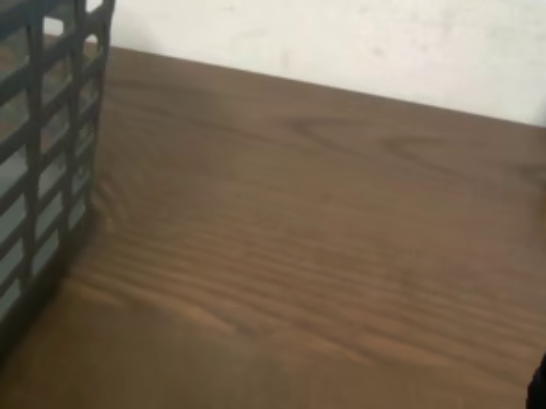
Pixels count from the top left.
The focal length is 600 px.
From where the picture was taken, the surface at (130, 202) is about 401 millimetres away.
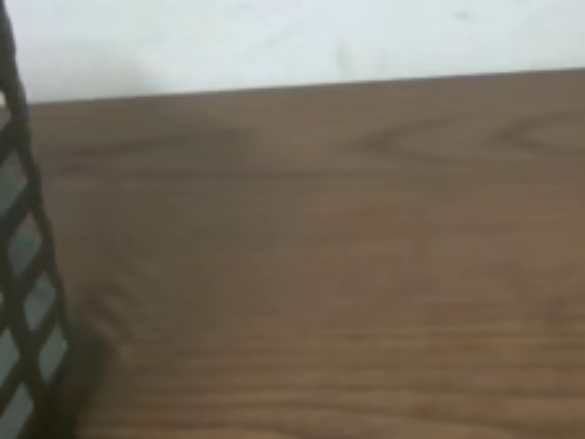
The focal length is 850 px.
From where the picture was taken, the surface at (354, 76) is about 608 millimetres away.
